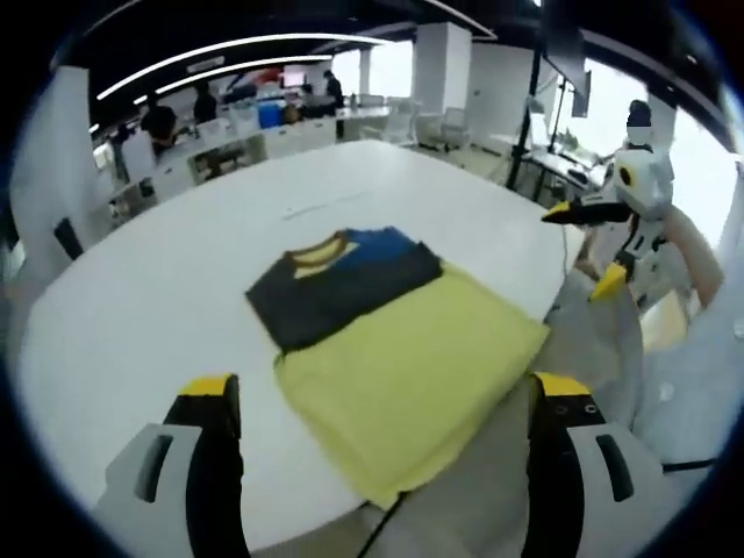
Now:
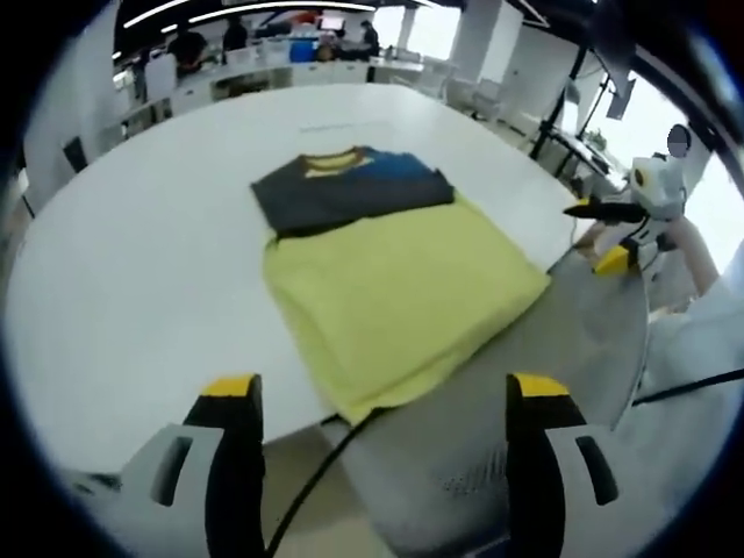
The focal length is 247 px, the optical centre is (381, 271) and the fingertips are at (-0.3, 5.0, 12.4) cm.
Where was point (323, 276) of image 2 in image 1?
[333, 385]
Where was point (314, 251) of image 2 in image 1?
[319, 361]
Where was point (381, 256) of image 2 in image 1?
[383, 353]
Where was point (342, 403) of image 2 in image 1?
[371, 491]
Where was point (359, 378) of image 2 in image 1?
[382, 468]
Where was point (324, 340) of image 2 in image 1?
[346, 443]
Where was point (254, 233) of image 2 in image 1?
[259, 347]
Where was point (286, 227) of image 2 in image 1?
[289, 341]
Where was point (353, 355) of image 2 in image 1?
[374, 451]
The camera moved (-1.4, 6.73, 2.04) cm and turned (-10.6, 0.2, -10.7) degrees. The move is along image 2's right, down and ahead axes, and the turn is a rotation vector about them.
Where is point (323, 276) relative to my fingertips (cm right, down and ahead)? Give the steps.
In image 1: (333, 385)
Lens distortion: too large to triangulate
Depth by eye ~ 27.1 cm
Right of the camera = (x - centre x) * depth / focal length = (323 - 381) * 27.1 / 247 = -6.4 cm
Down from the camera = (y - centre y) * depth / focal length = (276 - 271) * 27.1 / 247 = 0.5 cm
Offset = (right, down, depth) - fingertips = (-6.4, 0.5, 27.1) - (-0.3, 5.0, 12.4) = (-6.1, -4.5, 14.7) cm
If I closed now, would that point be between the fingertips? no
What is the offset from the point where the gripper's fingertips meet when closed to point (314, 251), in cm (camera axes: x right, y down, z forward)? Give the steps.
In image 1: (319, 361)
Lens distortion: too large to triangulate
Depth by eye ~ 28.8 cm
Right of the camera ~ -8.1 cm
Down from the camera ~ -2.4 cm
Offset = (right, down, depth) - fingertips = (-8.1, -2.4, 28.8) - (-0.3, 5.0, 12.4) = (-7.8, -7.4, 16.4) cm
If I closed now, would that point be between the fingertips? no
